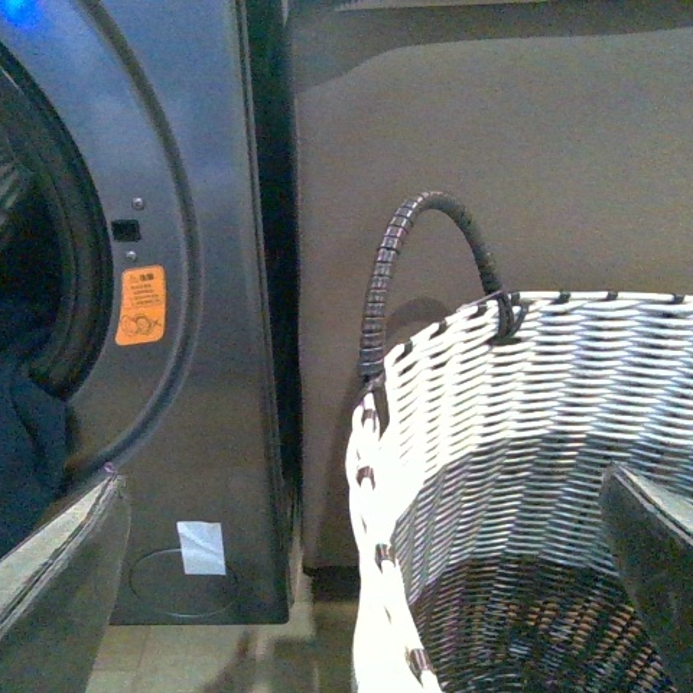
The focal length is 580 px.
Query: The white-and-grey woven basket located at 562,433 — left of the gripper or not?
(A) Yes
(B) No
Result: (B)
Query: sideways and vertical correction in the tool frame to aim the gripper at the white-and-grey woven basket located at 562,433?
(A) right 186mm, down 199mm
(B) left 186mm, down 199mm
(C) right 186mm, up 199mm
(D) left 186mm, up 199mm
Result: (A)
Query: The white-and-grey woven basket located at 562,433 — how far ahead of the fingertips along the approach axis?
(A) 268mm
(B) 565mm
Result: (A)
